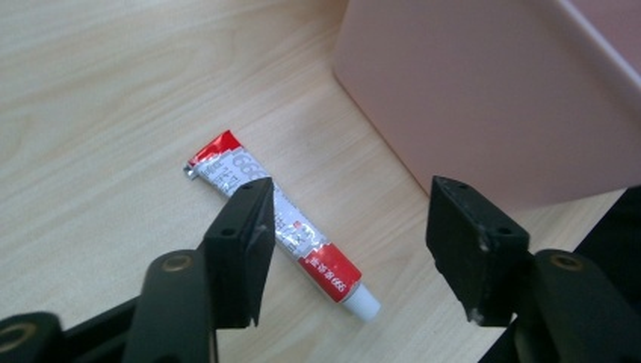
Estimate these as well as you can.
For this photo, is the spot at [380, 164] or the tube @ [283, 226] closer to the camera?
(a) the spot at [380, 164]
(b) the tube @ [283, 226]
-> (b)
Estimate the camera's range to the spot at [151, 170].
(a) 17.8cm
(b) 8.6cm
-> (a)
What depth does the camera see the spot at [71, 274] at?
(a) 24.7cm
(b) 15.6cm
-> (b)
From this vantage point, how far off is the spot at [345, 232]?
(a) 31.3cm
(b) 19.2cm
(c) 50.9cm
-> (b)
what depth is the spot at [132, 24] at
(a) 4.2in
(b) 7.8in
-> (b)
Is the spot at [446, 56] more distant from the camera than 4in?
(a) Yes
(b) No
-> (a)
